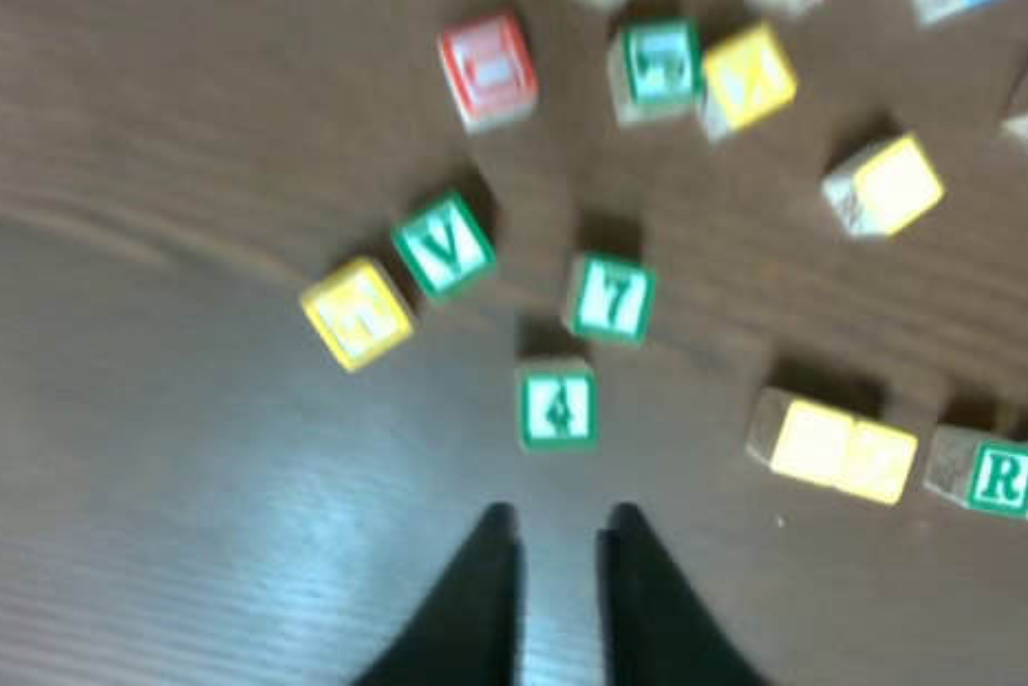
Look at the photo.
What displacement of the yellow block at (356, 309), in camera-frame left/right, up/down and forward/back, would make it coincide with the wooden block at (885, 188)? In m, please. Positive means right and up and forward. -> (+0.211, +0.049, +0.021)
With an aperture of 0.017 metres, is the gripper wide enough for the yellow block at (356, 309)? -> no
